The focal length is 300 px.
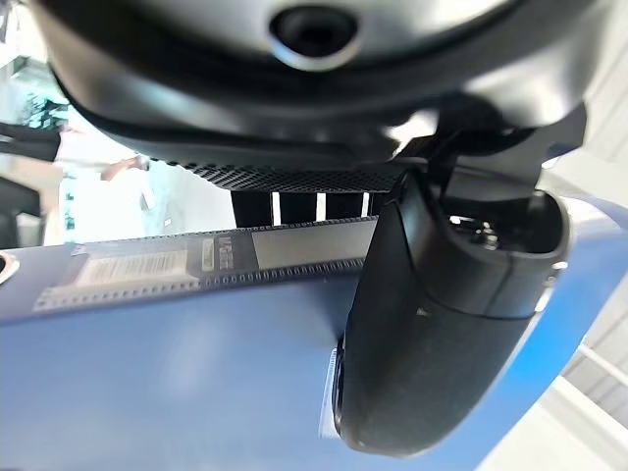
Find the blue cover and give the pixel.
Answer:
[176, 374]

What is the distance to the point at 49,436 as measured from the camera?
12.2 centimetres

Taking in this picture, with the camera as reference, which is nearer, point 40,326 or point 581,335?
point 40,326

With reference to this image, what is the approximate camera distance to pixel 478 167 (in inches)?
2.34

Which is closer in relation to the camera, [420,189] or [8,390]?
[420,189]

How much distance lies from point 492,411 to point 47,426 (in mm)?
220

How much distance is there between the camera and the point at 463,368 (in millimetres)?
65

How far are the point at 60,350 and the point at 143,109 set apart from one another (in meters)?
0.087

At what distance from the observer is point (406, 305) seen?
65 mm

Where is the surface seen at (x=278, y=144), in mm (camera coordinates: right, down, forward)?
(-11, -22, 63)

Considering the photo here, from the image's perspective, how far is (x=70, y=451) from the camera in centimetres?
12.9

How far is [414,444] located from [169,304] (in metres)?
0.085

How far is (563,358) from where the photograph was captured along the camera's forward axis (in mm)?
178

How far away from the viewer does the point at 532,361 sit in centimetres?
16.3

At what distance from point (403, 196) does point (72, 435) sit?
166 millimetres

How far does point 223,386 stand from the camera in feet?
0.418

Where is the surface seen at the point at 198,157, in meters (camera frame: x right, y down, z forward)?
(-0.028, -0.020, 0.065)

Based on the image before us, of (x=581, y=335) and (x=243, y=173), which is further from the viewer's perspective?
(x=581, y=335)
